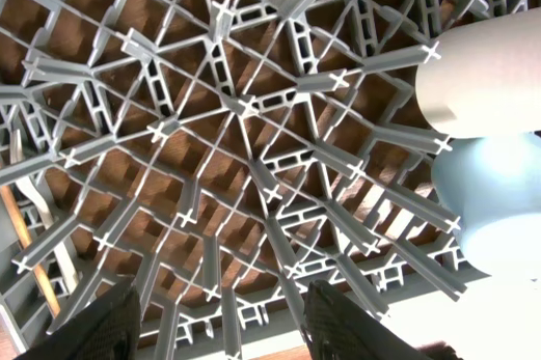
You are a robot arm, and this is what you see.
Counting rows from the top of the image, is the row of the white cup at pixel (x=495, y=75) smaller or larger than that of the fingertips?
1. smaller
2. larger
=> 1
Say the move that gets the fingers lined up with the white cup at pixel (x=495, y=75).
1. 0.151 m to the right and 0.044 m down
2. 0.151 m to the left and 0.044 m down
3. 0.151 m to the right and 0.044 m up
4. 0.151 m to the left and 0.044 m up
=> 3
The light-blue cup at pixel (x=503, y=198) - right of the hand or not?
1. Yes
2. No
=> 1
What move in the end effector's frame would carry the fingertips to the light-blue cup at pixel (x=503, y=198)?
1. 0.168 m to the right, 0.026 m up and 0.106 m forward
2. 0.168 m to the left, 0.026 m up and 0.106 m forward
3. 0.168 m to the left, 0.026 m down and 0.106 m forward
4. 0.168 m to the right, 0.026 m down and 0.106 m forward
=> 4
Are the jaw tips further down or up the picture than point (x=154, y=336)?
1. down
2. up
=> 2
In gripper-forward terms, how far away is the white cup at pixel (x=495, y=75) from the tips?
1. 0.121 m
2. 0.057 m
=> 1
